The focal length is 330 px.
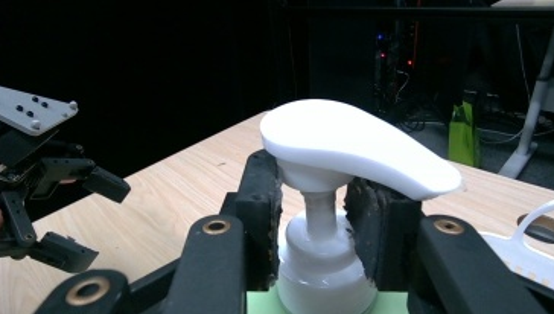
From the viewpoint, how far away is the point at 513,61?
1.685 m

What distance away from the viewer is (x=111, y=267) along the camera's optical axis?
403 millimetres

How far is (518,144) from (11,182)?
6.546ft

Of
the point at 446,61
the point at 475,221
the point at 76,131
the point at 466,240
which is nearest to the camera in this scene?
the point at 466,240

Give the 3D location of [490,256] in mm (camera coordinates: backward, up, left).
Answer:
(-61, -19, -40)

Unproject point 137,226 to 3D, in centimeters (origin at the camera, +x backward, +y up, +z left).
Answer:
(-46.6, -9.7, 19.4)

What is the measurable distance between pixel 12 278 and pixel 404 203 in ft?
1.639

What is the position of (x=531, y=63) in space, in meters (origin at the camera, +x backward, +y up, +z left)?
(-1.619, 0.472, -1.286)

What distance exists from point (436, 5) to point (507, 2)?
2.514 feet

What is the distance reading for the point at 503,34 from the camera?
1.666 m

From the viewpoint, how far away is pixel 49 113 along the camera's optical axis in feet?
0.872

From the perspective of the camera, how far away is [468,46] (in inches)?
55.14

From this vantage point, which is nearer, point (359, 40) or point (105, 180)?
point (105, 180)

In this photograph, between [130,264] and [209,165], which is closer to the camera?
[130,264]

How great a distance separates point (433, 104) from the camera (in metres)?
1.972

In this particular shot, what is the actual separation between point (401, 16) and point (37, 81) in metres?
1.180

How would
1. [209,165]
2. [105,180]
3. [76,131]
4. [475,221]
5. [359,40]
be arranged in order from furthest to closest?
1. [359,40]
2. [76,131]
3. [209,165]
4. [475,221]
5. [105,180]

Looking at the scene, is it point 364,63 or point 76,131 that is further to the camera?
point 364,63

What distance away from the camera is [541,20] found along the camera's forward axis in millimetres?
830

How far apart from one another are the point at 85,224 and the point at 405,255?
0.511m

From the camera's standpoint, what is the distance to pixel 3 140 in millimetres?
246

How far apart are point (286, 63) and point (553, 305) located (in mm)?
1624

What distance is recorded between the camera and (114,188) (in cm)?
35.2
